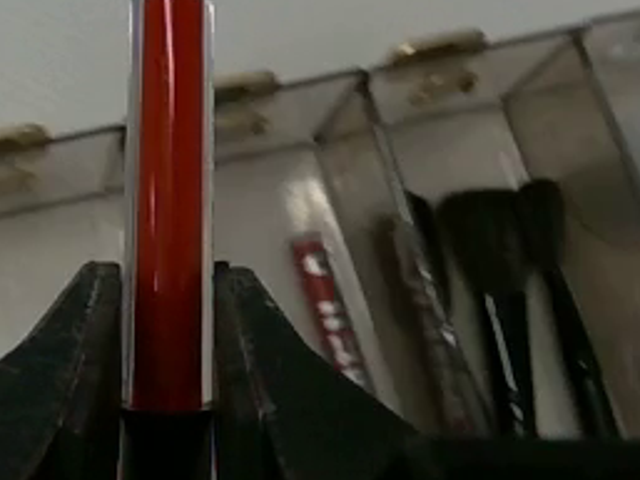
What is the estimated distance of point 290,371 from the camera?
0.10m

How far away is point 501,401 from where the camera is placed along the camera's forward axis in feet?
1.17

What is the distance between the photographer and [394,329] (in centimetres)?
35.9

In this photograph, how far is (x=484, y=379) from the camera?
36.7cm

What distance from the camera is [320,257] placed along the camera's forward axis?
35.5 centimetres

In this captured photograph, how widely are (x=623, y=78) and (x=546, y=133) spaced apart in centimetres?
3.7

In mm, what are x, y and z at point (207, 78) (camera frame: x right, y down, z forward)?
(-17, -24, 143)

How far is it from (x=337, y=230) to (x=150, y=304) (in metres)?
0.24

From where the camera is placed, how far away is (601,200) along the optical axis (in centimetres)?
35.6

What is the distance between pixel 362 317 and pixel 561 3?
16.3 cm

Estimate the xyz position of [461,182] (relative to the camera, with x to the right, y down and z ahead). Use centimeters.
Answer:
(5.3, -2.2, 38.6)

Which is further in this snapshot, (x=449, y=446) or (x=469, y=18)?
(x=469, y=18)

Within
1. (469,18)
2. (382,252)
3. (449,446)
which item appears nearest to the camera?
(449,446)

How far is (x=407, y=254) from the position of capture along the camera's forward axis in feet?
1.04

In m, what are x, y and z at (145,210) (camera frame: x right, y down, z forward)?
(-0.024, -0.004, 0.135)

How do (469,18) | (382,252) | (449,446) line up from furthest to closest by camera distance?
(469,18), (382,252), (449,446)

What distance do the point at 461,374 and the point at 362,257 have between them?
0.236 ft

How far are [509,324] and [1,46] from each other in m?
0.21

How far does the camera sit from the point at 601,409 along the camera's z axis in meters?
0.37

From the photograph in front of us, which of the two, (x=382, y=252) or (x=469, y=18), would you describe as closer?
(x=382, y=252)

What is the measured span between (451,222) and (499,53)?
6.3 cm

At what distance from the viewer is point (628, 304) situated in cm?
36.1
